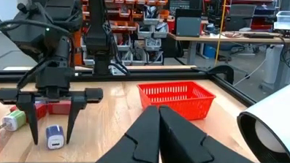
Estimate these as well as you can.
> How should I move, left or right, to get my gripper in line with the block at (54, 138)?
Left
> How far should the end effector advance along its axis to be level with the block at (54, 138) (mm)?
252 mm
